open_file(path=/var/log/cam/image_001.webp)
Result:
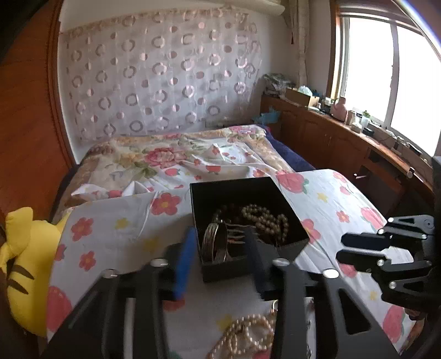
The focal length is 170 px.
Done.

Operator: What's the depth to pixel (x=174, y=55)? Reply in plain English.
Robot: That's 1.33 metres.
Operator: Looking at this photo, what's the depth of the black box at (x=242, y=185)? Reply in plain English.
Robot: Depth: 0.26 metres.
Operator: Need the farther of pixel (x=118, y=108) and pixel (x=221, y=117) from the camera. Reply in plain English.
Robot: Pixel (x=221, y=117), I'd say.
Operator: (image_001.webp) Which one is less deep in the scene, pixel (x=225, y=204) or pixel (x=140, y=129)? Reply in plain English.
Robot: It's pixel (x=225, y=204).
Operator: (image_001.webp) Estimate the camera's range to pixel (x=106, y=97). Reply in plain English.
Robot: 1.33 metres.
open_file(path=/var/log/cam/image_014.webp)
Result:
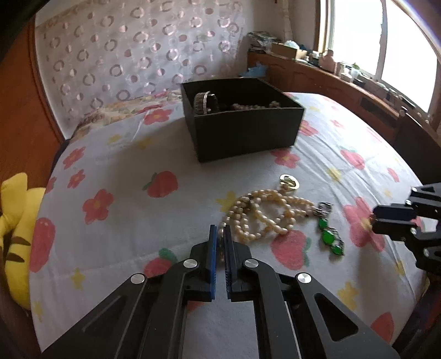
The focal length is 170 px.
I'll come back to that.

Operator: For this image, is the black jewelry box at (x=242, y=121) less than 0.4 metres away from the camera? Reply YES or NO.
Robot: YES
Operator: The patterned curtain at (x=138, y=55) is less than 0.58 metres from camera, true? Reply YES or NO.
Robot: NO
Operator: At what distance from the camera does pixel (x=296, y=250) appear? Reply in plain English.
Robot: The camera is 0.12 metres from pixel (x=296, y=250).
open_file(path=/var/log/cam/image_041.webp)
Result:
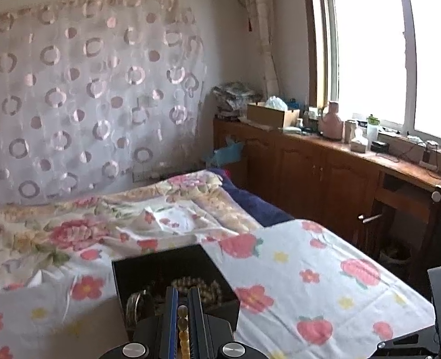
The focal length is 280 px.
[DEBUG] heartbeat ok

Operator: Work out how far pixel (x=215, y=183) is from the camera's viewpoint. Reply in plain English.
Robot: Looks like 1.44 metres.
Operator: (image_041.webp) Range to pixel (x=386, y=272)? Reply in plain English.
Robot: The depth is 0.41 metres.
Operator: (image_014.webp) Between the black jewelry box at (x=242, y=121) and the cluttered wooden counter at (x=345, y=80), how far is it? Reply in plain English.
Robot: I get 1.49 metres.
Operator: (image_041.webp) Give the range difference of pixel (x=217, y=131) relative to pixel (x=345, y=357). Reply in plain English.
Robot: It's 2.12 metres farther away.
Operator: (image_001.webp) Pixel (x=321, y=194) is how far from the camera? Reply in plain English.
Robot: Around 0.32 metres.
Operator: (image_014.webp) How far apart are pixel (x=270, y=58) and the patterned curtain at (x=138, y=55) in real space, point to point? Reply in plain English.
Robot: Estimated: 1.42 metres.
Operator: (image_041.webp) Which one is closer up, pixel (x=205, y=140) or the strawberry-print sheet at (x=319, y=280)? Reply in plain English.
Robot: The strawberry-print sheet at (x=319, y=280), by the look of it.
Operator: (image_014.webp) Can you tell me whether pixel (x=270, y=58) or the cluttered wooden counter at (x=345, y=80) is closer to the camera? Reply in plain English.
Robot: That's the cluttered wooden counter at (x=345, y=80).
